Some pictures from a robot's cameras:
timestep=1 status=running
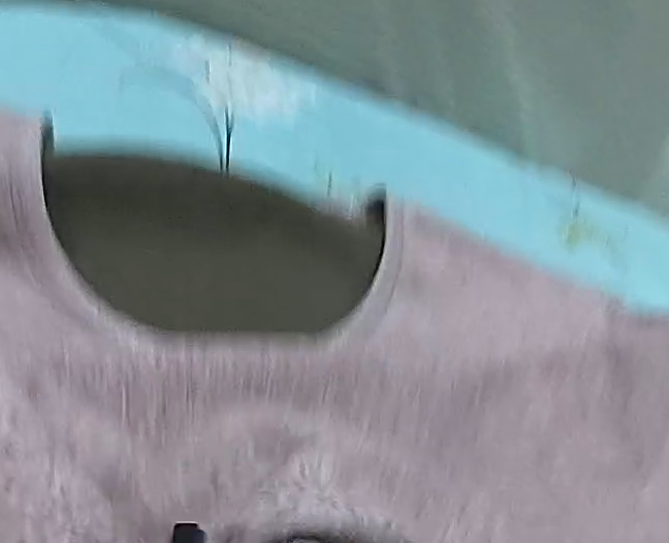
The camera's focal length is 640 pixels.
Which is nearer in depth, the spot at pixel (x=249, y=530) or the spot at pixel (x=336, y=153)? spot at pixel (x=249, y=530)
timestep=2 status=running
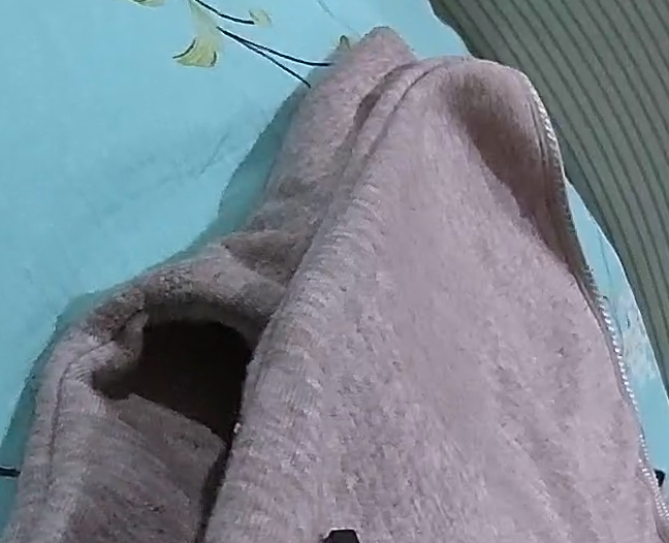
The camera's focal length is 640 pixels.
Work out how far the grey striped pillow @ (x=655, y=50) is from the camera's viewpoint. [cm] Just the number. 36.4
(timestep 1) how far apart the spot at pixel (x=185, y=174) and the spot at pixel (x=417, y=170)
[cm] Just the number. 15.8
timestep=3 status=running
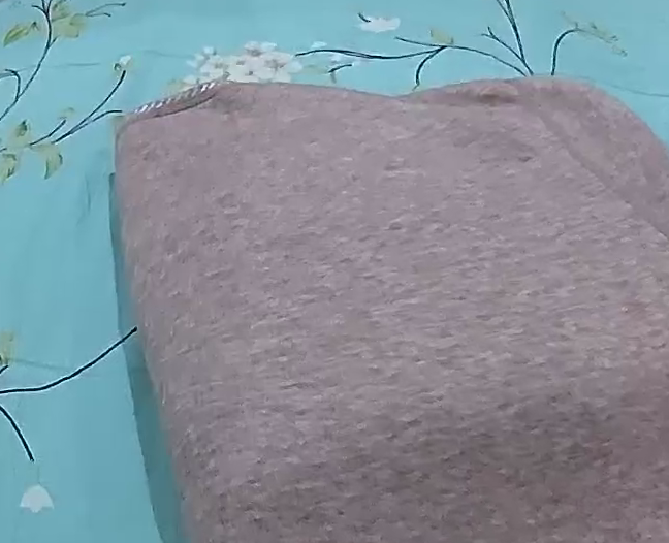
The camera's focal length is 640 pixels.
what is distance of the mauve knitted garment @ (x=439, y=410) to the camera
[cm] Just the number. 18.4
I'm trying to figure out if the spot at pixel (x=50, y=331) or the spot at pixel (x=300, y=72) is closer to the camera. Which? spot at pixel (x=50, y=331)
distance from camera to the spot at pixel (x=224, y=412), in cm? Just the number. 18.1
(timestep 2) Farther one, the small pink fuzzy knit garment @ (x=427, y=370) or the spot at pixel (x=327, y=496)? small pink fuzzy knit garment @ (x=427, y=370)
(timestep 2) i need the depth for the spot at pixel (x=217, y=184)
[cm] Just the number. 17.3
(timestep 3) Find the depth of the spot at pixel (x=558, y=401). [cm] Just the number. 18.9
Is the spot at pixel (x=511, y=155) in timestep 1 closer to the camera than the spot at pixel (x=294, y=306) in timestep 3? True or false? false
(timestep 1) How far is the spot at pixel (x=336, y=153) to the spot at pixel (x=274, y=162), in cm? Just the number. 4.3
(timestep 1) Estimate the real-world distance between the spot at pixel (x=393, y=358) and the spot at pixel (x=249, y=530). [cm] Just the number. 12.7
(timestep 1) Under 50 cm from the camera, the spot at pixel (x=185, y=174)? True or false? true
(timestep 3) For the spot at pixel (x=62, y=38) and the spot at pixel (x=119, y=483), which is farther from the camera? spot at pixel (x=62, y=38)
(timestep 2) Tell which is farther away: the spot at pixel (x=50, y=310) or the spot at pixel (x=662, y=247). spot at pixel (x=662, y=247)
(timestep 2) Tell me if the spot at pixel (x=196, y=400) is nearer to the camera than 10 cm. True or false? false
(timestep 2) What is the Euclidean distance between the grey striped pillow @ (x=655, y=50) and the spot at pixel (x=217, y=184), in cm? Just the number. 33.5
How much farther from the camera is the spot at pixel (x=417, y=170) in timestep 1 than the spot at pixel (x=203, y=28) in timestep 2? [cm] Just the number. 14.7
